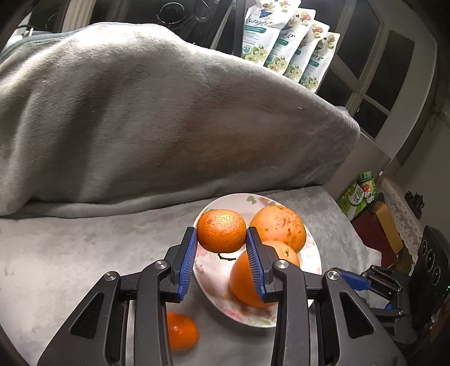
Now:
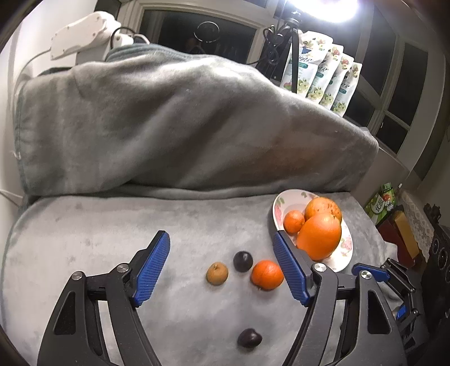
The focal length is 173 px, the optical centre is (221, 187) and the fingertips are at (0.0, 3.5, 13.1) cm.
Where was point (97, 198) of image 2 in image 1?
[11, 221]
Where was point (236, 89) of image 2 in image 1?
[109, 57]
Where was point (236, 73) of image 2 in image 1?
[117, 36]
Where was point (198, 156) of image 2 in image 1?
[86, 163]
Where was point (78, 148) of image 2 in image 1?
out of view
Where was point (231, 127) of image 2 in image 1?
[114, 116]
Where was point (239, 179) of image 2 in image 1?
[149, 185]
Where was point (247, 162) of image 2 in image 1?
[149, 164]
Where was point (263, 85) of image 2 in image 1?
[157, 42]
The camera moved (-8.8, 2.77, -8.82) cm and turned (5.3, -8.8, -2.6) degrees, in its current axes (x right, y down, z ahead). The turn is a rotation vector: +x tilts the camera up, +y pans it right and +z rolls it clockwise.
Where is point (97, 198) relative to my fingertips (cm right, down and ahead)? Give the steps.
Same point in image 1: (11, 221)
Lens distortion: too large to triangulate
Depth ≈ 22.2 cm
Right of the camera ≈ -19.6 cm
Down from the camera ≈ 1.9 cm
From the fingertips = (right, down, depth) - fingertips = (-19.6, 1.9, 22.2) - (0.0, 3.5, 13.1) = (-19.6, -1.6, 9.1) cm
Between the fingers? no
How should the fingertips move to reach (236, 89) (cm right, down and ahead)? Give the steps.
Same point in image 1: (109, 57)
Lens distortion: too large to triangulate
Depth ≈ 19.3 cm
Right of the camera ≈ 1.9 cm
Down from the camera ≈ -12.4 cm
From the fingertips = (right, down, depth) - fingertips = (1.9, -12.4, 19.3) - (0.0, 3.5, 13.1) = (1.9, -15.9, 6.2) cm
Between the fingers? no
